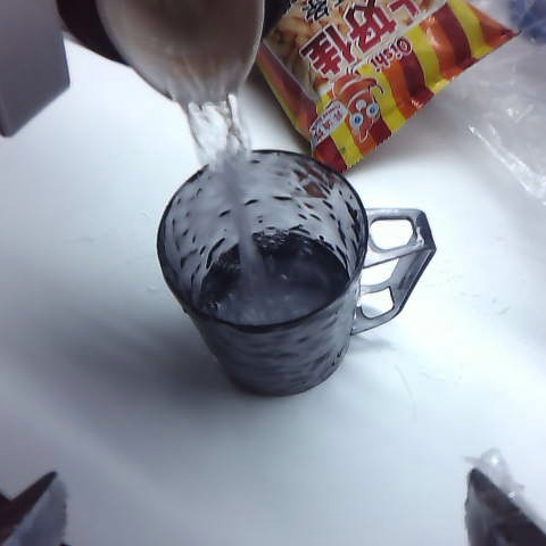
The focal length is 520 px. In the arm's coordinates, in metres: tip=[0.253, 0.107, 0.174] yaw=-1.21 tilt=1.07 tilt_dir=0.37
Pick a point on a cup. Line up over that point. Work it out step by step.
Cup: at (306, 221)
Spot straight below the gripper: (299, 527)
Gap right in the image ~ 0.001 m
Gap up in the image ~ 0.124 m
Image right, in the arm's axes = (cos(yaw), sin(yaw)) = (cos(-1.21), sin(-1.21)) = (0.353, -0.936)
Image up, in the arm's axes = (-sin(yaw), cos(yaw)) = (0.936, 0.353)
Move = gap right * image right + gap up * image up = 0.001 * (0.353, -0.936) + 0.124 * (0.936, 0.353) = (0.116, 0.043) m
New position = tip + move = (0.253, 0.107) + (0.116, 0.043) = (0.369, 0.150) m
Length of the move = sqrt(0.116**2 + 0.043**2) = 0.124 m
Already lined up (within 0.02 m)? 0.124 >= 0.02, so no
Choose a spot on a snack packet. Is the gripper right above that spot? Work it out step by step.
Snack packet: at (349, 67)
Spot straight below the gripper: (299, 527)
Gap right in the image ~ 0.022 m
Gap up in the image ~ 0.229 m
Image right, in the arm's axes = (cos(yaw), sin(yaw)) = (cos(-1.21), sin(-1.21)) = (0.353, -0.936)
Image up, in the arm's axes = (-sin(yaw), cos(yaw)) = (0.936, 0.353)
Move = gap right * image right + gap up * image up = 0.022 * (0.353, -0.936) + 0.229 * (0.936, 0.353) = (0.222, 0.060) m
New position = tip + move = (0.253, 0.107) + (0.222, 0.060) = (0.475, 0.167) m
Length of the move = sqrt(0.222**2 + 0.060**2) = 0.230 m
Lined up (within 0.02 m)? 0.230 >= 0.02, so no
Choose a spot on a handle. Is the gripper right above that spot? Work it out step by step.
Handle: at (413, 255)
Spot straight below the gripper: (299, 527)
Gap right in the image ~ 0.048 m
Gap up in the image ~ 0.101 m
Image right, in the arm's axes = (cos(yaw), sin(yaw)) = (cos(-1.21), sin(-1.21)) = (0.353, -0.936)
Image up, in the arm's axes = (-sin(yaw), cos(yaw)) = (0.936, 0.353)
Move = gap right * image right + gap up * image up = 0.048 * (0.353, -0.936) + 0.101 * (0.936, 0.353) = (0.111, -0.009) m
New position = tip + move = (0.253, 0.107) + (0.111, -0.009) = (0.364, 0.098) m
Length of the move = sqrt(0.111**2 + (-0.009)**2) = 0.111 m
Lined up (within 0.02 m)? 0.111 >= 0.02, so no
